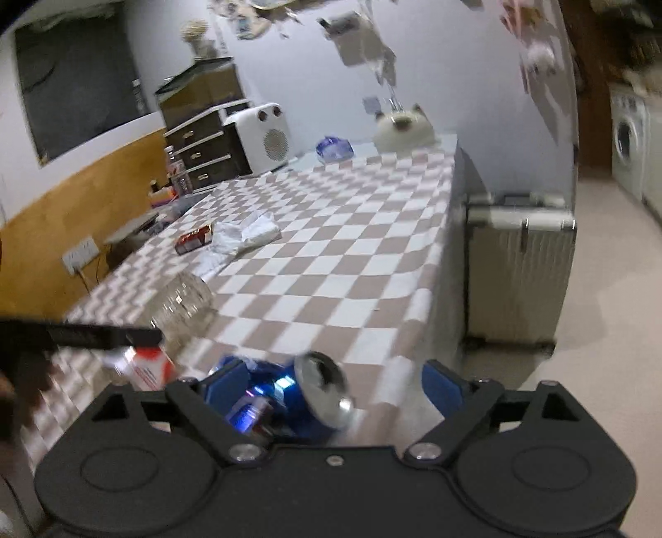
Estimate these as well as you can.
Q: 52 cm: is the white suitcase at (519, 273) farther than that from the camera? (yes/no)
A: yes
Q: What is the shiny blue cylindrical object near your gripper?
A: It is a blue metal drink can.
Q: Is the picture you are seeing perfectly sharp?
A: No, it is somewhat blurry, especially around the objects in the foreground.
Q: Now find how far the spot at (585, 337) is from the white suitcase at (519, 273). In cm, please.
A: 51.1
Q: What depth would a depth sensor at the camera report for the spot at (322, 348), in cm?
A: 26.4
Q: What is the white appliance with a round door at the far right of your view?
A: It is a front-loading washing machine.
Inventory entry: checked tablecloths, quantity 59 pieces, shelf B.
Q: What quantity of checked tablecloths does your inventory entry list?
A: 59 pieces
Q: What's the depth of the spot at (477, 116) in this frame, in cm?
A: 77.6
